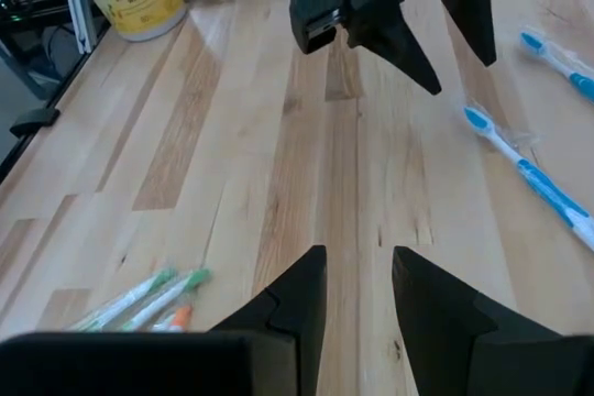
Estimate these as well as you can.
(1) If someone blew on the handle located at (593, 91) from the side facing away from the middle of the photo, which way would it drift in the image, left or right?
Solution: left
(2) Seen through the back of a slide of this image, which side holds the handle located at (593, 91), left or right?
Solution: left
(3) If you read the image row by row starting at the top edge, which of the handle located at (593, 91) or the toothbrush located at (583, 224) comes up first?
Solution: the handle
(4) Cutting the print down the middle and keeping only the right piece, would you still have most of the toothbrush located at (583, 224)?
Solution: yes
